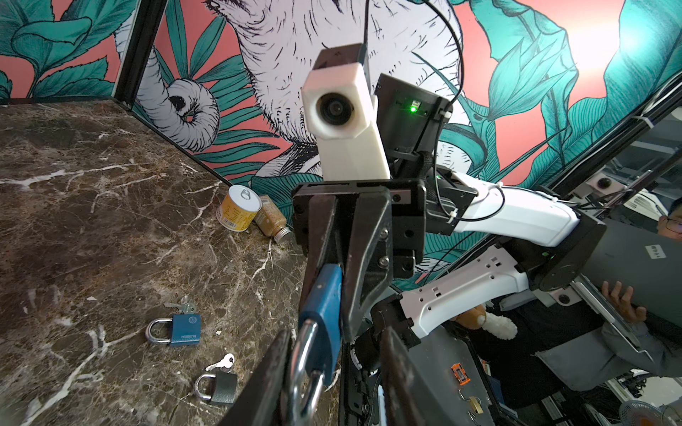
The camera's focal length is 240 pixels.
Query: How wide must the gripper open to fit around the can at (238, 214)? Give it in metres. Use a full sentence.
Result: Side to side, the width of the can at (238, 214) is about 0.069 m.
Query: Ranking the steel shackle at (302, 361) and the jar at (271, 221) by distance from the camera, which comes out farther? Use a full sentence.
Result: Comparing how far the steel shackle at (302, 361) and the jar at (271, 221) are from the camera, the farther is the jar.
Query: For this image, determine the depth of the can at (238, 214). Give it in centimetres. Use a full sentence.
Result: The can at (238, 214) is at a depth of 49.6 cm.
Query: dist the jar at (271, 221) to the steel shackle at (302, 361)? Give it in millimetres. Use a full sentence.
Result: The straight-line distance between the jar at (271, 221) and the steel shackle at (302, 361) is 493 mm.
